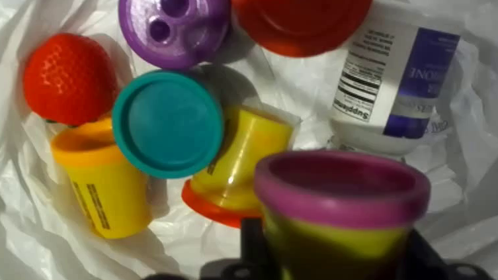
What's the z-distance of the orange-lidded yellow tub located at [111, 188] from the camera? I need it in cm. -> I'd say 24.8 cm.
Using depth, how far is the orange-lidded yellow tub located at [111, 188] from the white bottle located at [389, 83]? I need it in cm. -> Somewhere around 14.3 cm.
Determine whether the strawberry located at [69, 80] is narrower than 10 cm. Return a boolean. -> True
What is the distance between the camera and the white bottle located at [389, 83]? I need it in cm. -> The camera is 21.2 cm from the white bottle located at [389, 83].
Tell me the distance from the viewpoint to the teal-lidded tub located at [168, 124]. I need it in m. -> I'd estimate 0.222 m.
